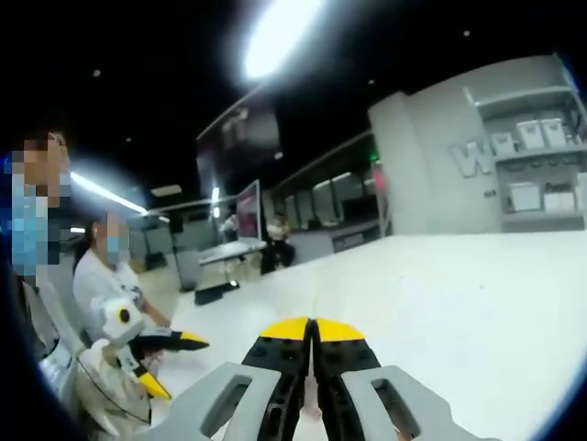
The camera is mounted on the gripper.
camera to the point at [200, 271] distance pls 3.299 m
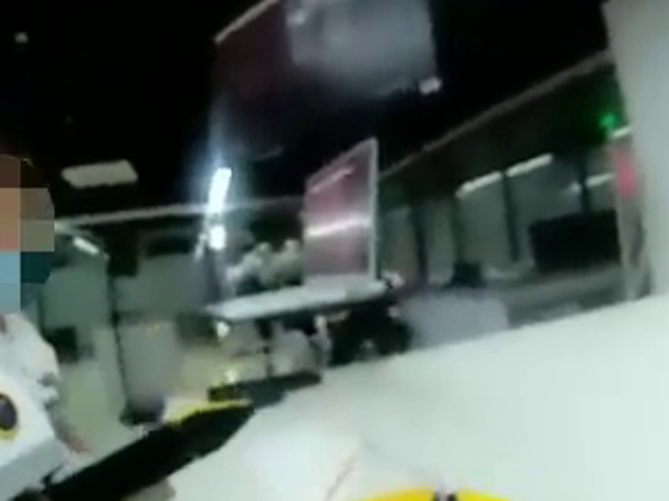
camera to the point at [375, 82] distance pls 0.767 m
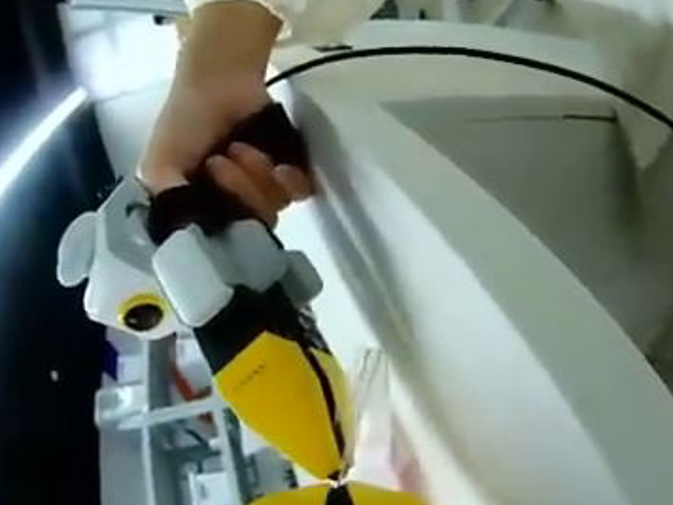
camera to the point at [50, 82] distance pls 3.092 m
